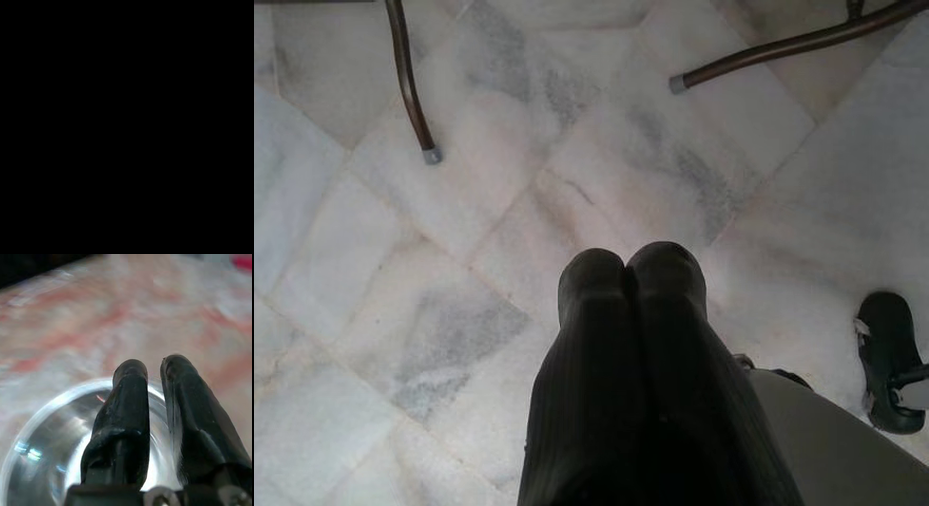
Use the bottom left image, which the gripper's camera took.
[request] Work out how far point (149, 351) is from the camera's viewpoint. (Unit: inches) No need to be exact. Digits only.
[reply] 11
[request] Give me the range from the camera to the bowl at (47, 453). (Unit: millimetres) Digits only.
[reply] 190
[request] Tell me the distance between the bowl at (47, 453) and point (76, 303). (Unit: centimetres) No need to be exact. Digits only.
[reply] 34
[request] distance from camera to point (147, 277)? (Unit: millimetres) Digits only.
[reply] 462
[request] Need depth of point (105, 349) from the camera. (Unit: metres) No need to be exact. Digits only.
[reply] 0.32
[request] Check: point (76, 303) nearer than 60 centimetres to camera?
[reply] Yes.
